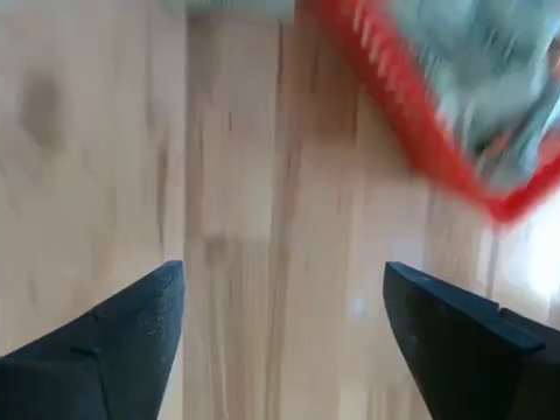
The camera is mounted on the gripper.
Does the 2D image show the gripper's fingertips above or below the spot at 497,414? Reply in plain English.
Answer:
In the 2D image, the gripper's fingertips are above the spot at 497,414.
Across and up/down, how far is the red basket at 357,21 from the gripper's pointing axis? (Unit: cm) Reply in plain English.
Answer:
To line the gripper up with the red basket at 357,21 in its own frame, it should move 3.8 cm to the right and 7.7 cm up.
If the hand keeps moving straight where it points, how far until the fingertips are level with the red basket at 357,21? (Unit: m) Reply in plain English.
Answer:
Moving straight along its axis, the tool tip reaches the level of the red basket at 357,21 after 0.100 m.
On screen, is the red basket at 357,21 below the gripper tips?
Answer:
No.
